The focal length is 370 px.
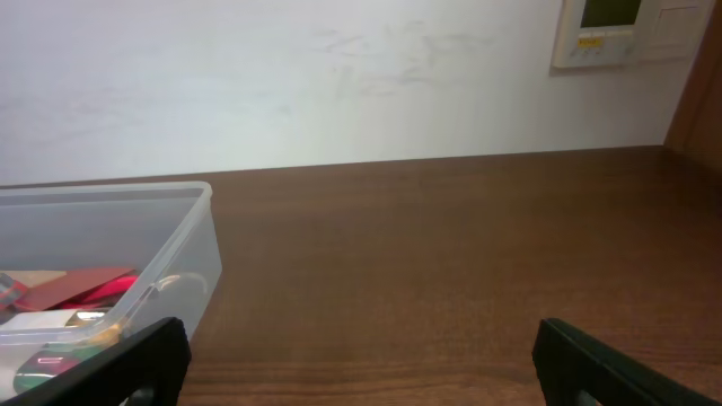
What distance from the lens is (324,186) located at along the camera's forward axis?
0.559 m

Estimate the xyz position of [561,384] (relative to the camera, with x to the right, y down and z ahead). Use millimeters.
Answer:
(47, 42, 84)

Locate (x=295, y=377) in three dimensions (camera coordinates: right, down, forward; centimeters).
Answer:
(-4.8, 13.4, 27.7)

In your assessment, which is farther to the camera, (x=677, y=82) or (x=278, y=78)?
(x=677, y=82)

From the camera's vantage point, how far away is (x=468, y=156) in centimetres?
63.7

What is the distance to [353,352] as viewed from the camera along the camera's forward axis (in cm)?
29.4

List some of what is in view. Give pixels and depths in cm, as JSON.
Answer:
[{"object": "wall control panel", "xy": [623, 32], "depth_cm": 55.3}]

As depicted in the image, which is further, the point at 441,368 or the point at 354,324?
the point at 354,324

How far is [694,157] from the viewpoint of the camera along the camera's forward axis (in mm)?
594

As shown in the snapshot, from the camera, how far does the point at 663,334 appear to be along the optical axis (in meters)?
0.295

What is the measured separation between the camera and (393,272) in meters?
0.379

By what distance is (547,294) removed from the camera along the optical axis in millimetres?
340

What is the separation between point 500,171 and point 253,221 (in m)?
0.381

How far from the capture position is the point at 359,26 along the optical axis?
0.532 metres

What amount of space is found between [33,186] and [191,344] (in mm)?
524

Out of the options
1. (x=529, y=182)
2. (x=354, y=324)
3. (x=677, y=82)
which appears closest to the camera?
(x=354, y=324)

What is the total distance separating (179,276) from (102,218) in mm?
147

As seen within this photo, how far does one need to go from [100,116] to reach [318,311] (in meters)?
0.497
